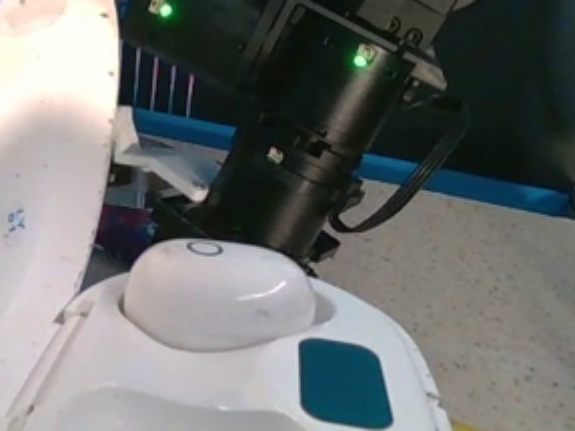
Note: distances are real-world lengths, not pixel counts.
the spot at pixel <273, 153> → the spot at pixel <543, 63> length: 0.423 metres
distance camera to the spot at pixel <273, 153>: 0.344 metres
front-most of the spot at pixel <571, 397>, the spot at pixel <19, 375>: the spot at pixel <19, 375>
